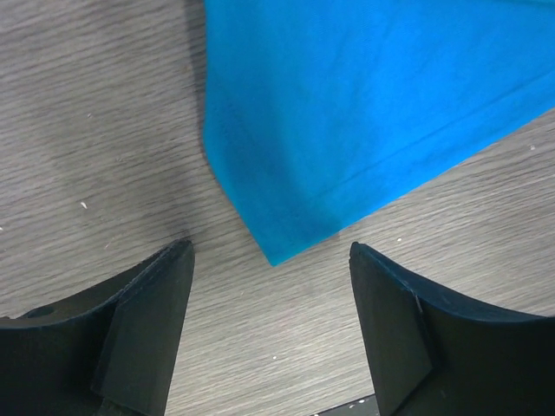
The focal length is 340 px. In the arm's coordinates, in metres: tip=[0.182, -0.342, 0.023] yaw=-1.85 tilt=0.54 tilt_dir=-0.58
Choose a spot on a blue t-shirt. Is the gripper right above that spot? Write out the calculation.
Blue t-shirt: at (343, 103)
Where the gripper would land: (268, 246)
Error right in the picture ≈ 0.030 m
Error up in the picture ≈ 0.062 m
Picture right, in the arm's axes = (cos(yaw), sin(yaw)) = (cos(-1.85), sin(-1.85)) = (-0.276, -0.961)
Picture up, in the arm's axes = (-sin(yaw), cos(yaw)) = (0.961, -0.276)
Move = error right × picture right + error up × picture up = 0.030 × (-0.276, -0.961) + 0.062 × (0.961, -0.276) = (0.051, -0.046) m
Target = tip + move = (0.182, -0.342) + (0.051, -0.046) = (0.233, -0.388) m
Distance to move = √(0.051² + (-0.046)²) = 0.069 m
Lined up (within 0.02 m)? 0.069 ≥ 0.02, so no
